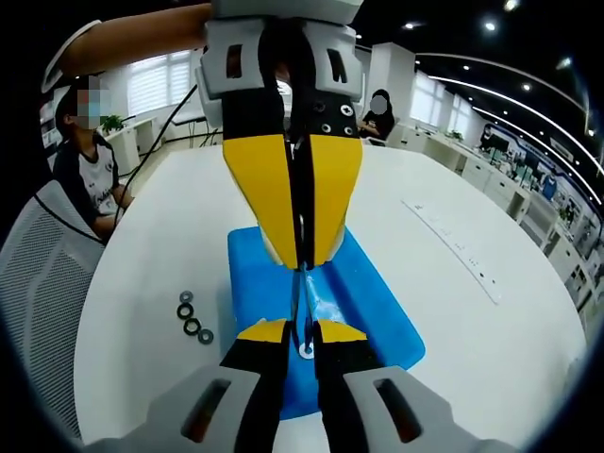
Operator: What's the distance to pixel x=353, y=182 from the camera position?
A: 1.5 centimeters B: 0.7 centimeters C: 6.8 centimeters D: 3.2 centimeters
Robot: C
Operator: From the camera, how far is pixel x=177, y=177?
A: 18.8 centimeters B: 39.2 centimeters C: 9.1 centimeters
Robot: B
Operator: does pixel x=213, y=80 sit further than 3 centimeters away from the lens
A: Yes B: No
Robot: A
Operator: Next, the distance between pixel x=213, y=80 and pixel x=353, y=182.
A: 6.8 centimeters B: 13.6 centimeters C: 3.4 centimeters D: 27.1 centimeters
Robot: A
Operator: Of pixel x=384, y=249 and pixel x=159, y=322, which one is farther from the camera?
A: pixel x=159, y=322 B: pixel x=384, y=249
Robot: B
